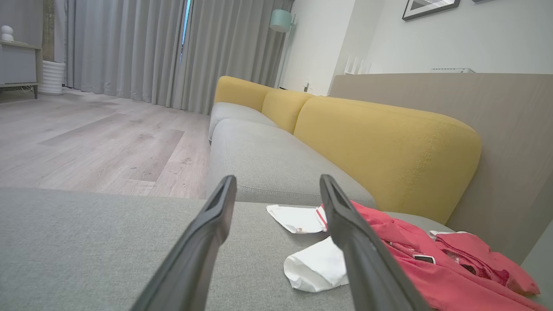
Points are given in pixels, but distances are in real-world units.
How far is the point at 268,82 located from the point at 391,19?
2.236m

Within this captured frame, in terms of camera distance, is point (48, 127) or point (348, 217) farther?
point (48, 127)

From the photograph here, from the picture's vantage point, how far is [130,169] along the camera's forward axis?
3.866ft

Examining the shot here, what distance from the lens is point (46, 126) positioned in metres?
1.420

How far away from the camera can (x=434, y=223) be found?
62.6 centimetres

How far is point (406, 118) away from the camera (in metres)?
0.784

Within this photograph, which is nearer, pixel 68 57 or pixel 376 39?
pixel 376 39

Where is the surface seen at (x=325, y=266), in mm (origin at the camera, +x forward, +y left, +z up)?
(263, -62, -129)

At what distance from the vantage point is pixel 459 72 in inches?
36.00

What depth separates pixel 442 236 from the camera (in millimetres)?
413

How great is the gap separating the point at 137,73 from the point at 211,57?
1.111 meters

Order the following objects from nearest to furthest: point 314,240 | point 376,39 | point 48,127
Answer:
point 314,240 < point 48,127 < point 376,39

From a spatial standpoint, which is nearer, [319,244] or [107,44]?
[319,244]

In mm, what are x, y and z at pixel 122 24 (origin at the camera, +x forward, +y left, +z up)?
(2795, 2116, 1932)

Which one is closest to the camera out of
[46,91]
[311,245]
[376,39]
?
[311,245]

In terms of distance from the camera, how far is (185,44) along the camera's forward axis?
10.158 feet

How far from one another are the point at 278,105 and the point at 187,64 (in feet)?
6.439

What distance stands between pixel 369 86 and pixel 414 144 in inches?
34.21

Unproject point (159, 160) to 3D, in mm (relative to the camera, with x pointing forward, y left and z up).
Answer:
(1385, 770, 27)

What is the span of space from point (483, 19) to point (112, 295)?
1748 mm

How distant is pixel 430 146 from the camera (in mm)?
683

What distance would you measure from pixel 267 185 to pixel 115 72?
3594 millimetres

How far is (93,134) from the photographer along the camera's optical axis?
151.6 centimetres
